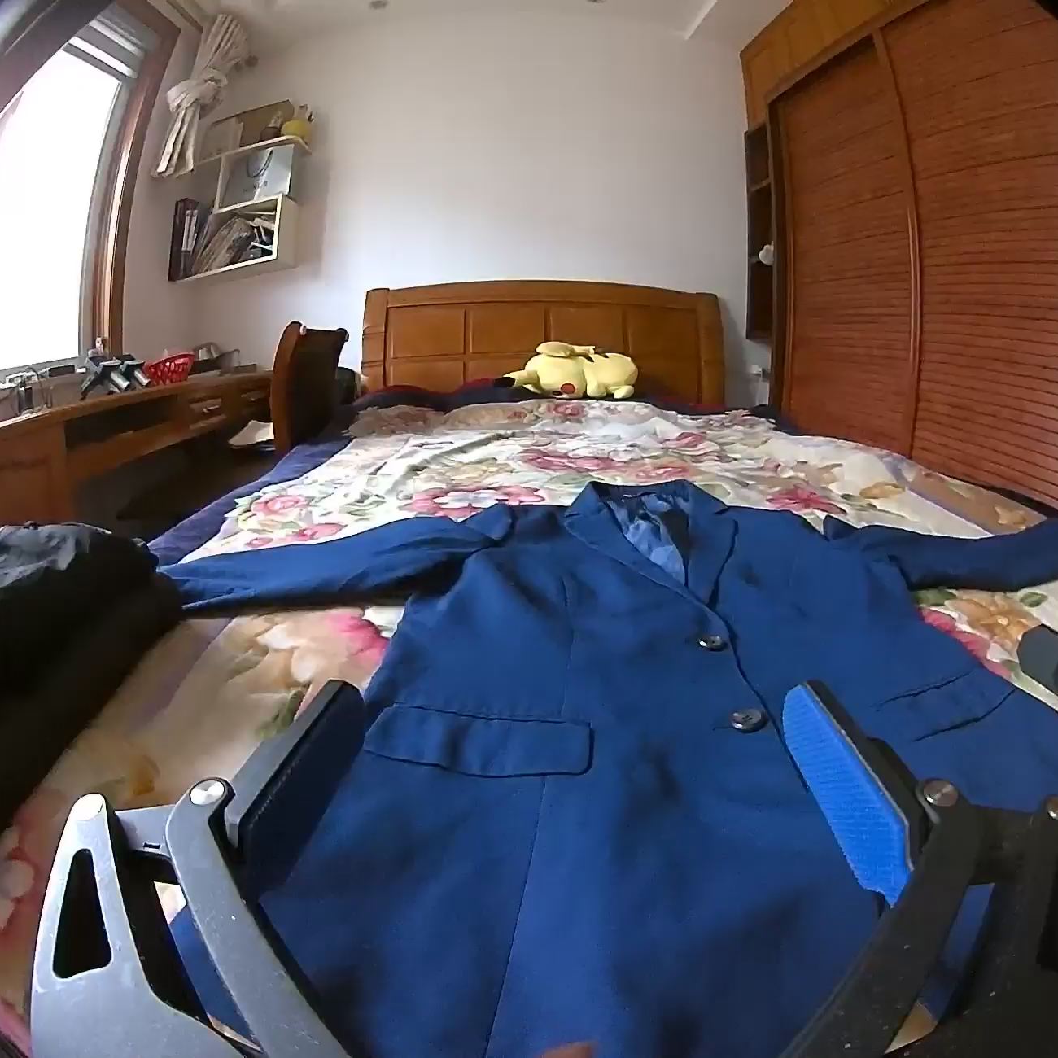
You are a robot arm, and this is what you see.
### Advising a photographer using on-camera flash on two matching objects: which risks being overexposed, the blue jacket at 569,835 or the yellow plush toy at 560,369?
the blue jacket

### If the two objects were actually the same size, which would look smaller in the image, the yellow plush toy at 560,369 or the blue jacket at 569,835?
the yellow plush toy

